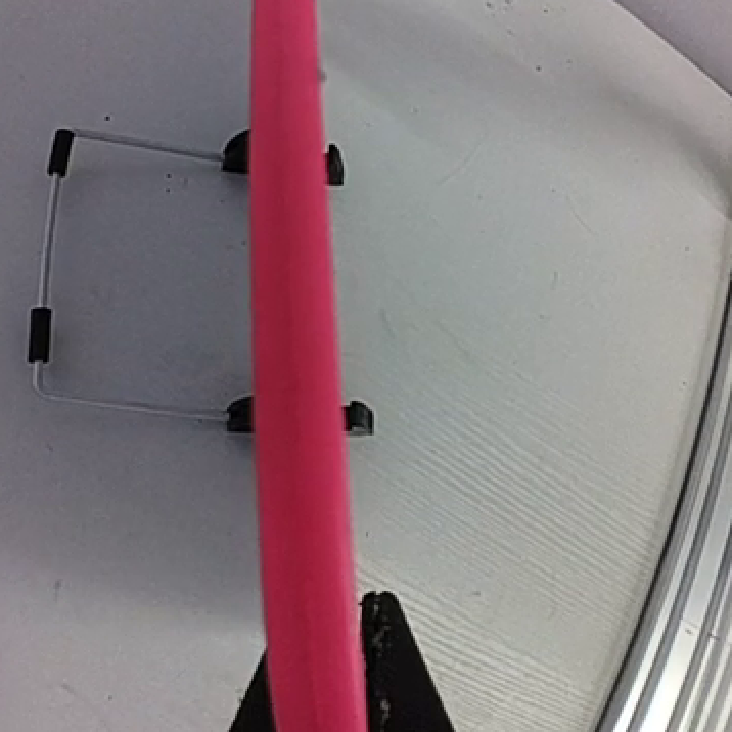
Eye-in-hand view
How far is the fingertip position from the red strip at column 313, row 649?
About 43 millimeters
